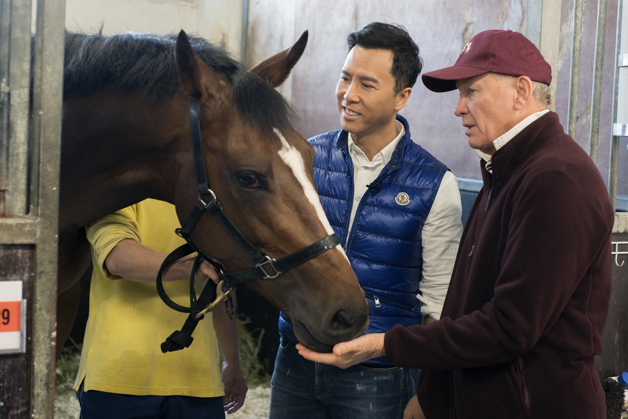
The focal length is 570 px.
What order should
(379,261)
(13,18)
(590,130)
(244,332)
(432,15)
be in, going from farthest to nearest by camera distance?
(244,332) → (432,15) → (590,130) → (379,261) → (13,18)

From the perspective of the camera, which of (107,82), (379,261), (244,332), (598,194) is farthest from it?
(244,332)

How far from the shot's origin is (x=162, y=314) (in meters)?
1.29

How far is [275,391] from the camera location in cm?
152

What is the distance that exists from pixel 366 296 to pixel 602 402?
22.0 inches

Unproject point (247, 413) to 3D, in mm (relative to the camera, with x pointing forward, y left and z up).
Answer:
(3099, 363, -1114)

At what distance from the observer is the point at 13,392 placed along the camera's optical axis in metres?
0.82

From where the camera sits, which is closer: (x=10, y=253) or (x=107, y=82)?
(x=10, y=253)

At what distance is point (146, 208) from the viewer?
1.40 m

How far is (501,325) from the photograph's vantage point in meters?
1.01

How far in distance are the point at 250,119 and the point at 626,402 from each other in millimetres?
1444

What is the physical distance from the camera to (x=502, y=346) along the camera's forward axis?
1022 mm

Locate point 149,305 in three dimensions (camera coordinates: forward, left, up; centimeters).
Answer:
(129, 37, -22)

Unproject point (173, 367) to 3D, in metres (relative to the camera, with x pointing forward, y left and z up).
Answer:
(1.28, 0.32, -0.36)

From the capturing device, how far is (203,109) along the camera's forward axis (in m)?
1.14

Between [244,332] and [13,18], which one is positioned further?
[244,332]

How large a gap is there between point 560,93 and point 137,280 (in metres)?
1.97

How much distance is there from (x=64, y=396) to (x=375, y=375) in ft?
8.16

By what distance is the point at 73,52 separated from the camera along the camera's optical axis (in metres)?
1.21

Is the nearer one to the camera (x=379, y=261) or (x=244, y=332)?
(x=379, y=261)

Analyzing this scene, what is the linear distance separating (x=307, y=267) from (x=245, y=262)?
0.46 feet

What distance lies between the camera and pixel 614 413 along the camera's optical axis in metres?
1.68

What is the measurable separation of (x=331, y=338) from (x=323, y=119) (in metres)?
2.92
